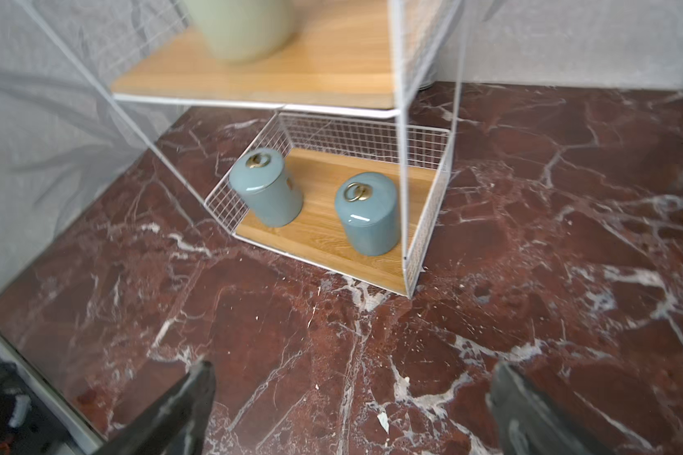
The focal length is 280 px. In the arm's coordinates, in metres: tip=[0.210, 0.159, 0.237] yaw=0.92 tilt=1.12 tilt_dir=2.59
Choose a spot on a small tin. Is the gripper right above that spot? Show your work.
Small tin: pixel (260, 179)
Where the gripper would land: (400, 419)
Gap right in the picture ≈ -0.155 m
Gap up in the picture ≈ 0.243 m
Picture right, in the arm's axes = (cos(yaw), sin(yaw)) = (cos(0.92), sin(0.92)) = (0.606, 0.796)
Picture up, in the arm's axes = (-sin(yaw), cos(yaw)) = (-0.796, 0.606)
Move = gap right × picture right + gap up × picture up = -0.155 × (0.606, 0.796) + 0.243 × (-0.796, 0.606) = (-0.287, 0.024) m
New position = tip + move = (0.210, 0.159) + (-0.287, 0.024) = (-0.077, 0.183) m
Distance to move = √((-0.287)² + 0.024²) = 0.288 m
Lined up (within 0.02 m)? 0.288 ≥ 0.02, so no
